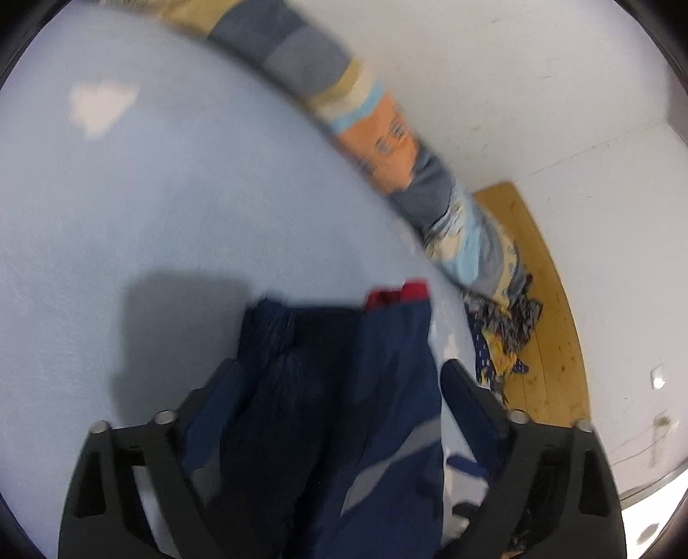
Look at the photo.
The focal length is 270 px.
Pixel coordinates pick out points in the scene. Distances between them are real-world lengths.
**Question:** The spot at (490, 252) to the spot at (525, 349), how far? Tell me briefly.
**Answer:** Estimated: 20.0 inches.

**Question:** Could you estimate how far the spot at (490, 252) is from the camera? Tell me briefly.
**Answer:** About 30.4 inches.

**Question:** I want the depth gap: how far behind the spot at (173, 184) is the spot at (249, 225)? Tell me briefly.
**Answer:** Depth difference is 2.4 inches.

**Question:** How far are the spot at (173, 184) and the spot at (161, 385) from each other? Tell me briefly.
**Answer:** About 6.4 inches, straight-line.

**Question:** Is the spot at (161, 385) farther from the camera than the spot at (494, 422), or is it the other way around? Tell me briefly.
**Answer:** I think the spot at (161, 385).

